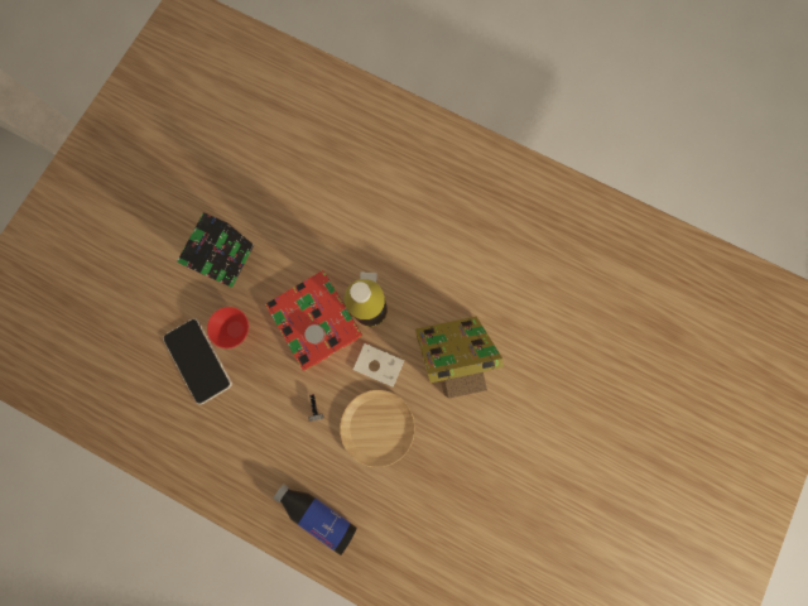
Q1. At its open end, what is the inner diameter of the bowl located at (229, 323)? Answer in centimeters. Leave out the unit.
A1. 8

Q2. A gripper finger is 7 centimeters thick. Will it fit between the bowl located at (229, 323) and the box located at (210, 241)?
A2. No.

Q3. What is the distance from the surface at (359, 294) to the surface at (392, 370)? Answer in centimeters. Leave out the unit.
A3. 23

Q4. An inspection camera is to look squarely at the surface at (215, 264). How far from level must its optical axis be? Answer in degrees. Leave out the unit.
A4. 0

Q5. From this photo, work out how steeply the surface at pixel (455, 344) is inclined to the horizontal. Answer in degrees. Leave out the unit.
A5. 57

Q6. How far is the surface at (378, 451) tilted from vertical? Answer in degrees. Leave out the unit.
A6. 87

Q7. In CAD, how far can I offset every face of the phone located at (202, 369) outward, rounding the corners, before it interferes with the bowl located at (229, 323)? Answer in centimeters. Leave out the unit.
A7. 3

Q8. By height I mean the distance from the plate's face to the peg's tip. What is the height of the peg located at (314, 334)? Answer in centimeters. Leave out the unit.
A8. 2

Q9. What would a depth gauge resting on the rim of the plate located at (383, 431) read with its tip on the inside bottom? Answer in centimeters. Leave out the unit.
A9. 1

